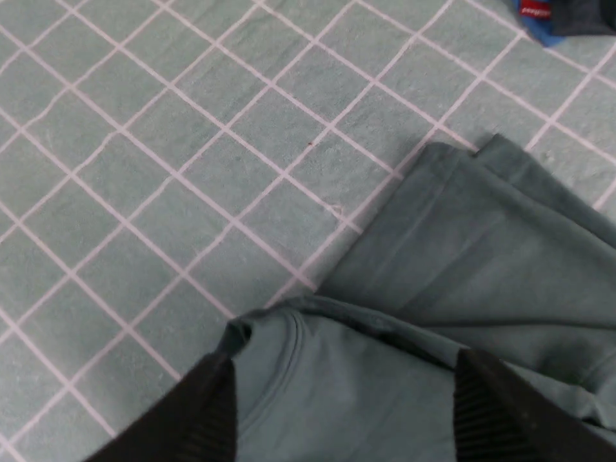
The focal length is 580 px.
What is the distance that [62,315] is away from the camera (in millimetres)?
324

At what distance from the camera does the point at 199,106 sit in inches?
14.44

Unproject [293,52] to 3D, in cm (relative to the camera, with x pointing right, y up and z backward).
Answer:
(-0.9, 11.3, -37.4)

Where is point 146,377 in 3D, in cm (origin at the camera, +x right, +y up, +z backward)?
(-8.4, -7.6, -30.7)

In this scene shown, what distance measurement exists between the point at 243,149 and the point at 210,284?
0.085 metres

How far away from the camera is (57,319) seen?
324 millimetres

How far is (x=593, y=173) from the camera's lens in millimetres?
320

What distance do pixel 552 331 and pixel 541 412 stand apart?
20.4 cm

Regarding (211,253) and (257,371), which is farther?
(211,253)

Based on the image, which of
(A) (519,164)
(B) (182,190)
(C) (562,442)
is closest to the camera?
(C) (562,442)

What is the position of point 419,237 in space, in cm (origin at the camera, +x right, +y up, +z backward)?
(6.0, -0.3, -31.4)

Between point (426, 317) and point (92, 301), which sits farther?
point (92, 301)

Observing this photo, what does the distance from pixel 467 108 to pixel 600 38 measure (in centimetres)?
9.4

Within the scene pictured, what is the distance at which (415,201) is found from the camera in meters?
0.321

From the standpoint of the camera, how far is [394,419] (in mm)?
251

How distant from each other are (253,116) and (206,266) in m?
0.099

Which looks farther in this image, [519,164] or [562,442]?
[519,164]

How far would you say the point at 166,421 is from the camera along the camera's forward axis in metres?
0.088

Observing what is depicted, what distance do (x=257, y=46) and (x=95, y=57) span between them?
106mm

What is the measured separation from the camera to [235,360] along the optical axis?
0.244 metres

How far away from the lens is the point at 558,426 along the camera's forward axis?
83 millimetres

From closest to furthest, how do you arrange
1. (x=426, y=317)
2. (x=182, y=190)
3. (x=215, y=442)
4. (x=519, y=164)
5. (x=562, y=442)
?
(x=562, y=442)
(x=215, y=442)
(x=426, y=317)
(x=519, y=164)
(x=182, y=190)

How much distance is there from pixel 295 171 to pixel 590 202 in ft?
0.538
